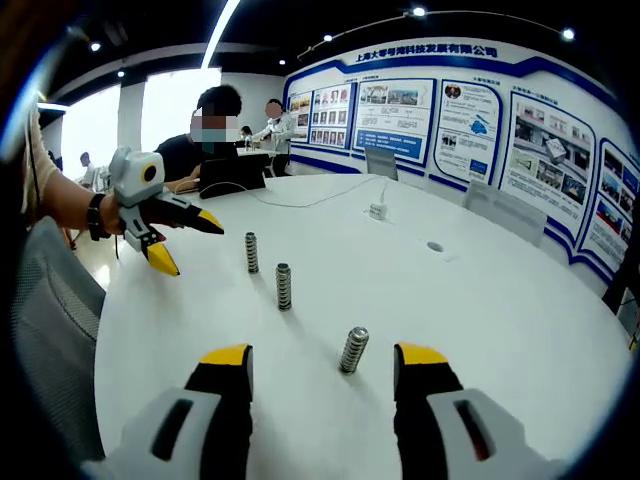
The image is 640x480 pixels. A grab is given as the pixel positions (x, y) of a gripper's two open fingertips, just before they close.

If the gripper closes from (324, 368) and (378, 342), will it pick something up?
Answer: Yes

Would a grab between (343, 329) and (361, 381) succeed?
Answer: Yes

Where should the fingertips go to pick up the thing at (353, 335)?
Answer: [[327, 344], [378, 362]]

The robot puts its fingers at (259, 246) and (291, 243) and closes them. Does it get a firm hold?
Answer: No

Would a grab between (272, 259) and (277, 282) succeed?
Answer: No

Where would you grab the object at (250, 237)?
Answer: [[245, 262], [258, 246]]

